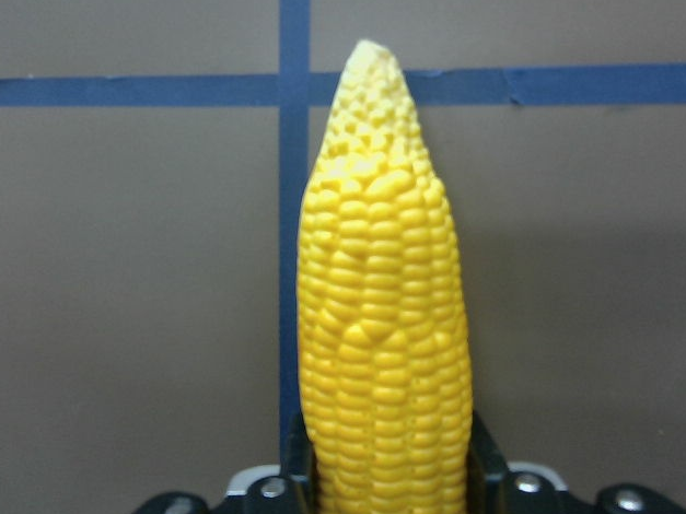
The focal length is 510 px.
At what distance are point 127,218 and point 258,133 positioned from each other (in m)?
0.066

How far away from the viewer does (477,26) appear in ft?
0.491

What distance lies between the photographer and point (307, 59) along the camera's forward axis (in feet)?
0.548

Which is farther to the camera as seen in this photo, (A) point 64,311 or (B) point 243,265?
(A) point 64,311

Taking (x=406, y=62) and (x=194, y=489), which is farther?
(x=194, y=489)

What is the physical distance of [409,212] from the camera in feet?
0.364

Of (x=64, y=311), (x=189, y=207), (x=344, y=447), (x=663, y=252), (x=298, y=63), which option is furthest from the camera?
(x=64, y=311)

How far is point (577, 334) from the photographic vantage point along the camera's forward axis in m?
0.152

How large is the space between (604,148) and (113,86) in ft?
0.564

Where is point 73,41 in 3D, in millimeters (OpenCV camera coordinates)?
(-104, -83, 195)

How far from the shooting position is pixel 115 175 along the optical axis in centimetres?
19.8

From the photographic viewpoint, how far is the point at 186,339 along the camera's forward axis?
198mm

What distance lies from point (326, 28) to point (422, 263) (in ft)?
0.310

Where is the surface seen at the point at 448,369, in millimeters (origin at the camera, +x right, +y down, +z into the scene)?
(24, 26, 115)

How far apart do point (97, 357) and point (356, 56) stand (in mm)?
167

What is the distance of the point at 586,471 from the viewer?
0.157m

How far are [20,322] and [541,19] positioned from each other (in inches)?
9.27

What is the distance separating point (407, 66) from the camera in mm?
157

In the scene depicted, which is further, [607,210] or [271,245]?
[271,245]

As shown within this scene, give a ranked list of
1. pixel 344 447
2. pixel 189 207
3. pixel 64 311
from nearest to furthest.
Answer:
pixel 344 447
pixel 189 207
pixel 64 311

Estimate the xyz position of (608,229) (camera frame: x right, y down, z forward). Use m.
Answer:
(0.077, -0.008, 0.146)

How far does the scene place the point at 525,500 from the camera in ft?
0.346

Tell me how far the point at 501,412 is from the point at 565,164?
0.080m
